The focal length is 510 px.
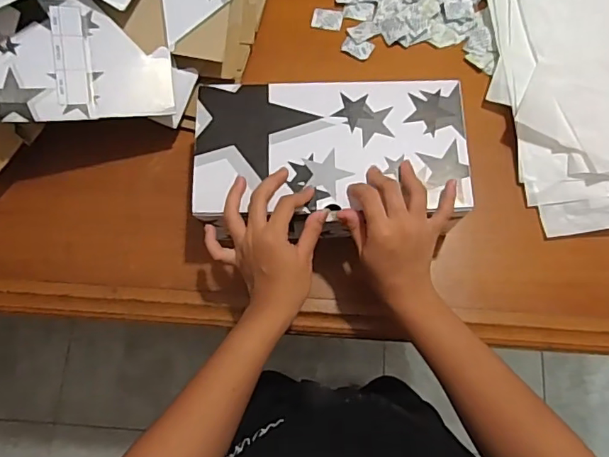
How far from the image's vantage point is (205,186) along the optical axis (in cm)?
51.3

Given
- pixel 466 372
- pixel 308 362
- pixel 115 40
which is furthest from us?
pixel 308 362

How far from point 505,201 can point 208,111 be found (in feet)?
1.187

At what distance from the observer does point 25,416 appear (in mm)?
1293

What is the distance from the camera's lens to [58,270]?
0.604 metres

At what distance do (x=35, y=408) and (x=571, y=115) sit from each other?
4.466ft

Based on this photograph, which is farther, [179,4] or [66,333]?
[66,333]

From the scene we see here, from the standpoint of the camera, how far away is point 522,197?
61.0 cm

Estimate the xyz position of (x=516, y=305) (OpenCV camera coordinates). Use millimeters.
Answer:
(243, 88, 585)

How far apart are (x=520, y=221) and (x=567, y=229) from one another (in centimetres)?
5.2

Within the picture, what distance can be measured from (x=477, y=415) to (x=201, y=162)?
1.126 feet

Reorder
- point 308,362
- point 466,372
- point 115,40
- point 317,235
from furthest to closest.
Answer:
point 308,362 → point 115,40 → point 317,235 → point 466,372

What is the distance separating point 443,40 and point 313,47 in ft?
0.565

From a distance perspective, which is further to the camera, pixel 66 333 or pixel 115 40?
pixel 66 333

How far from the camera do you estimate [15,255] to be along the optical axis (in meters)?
0.603

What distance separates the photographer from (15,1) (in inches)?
20.71

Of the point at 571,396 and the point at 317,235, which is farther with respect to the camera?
the point at 571,396

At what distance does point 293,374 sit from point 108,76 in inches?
35.38

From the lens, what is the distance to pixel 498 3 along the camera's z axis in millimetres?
660

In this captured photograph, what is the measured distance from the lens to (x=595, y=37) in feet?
2.139

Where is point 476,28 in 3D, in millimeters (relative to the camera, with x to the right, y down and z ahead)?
(226, -262, 670)

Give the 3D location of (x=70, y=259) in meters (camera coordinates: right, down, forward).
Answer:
(-0.279, 0.037, 0.606)

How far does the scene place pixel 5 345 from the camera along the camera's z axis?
1.276 meters
